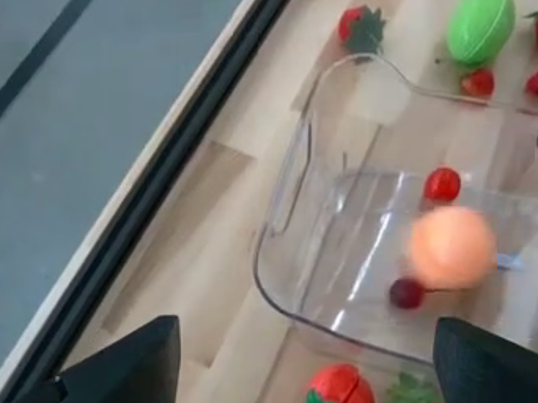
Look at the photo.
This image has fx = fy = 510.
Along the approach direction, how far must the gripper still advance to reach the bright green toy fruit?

32.9 centimetres

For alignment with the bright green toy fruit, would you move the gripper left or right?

right

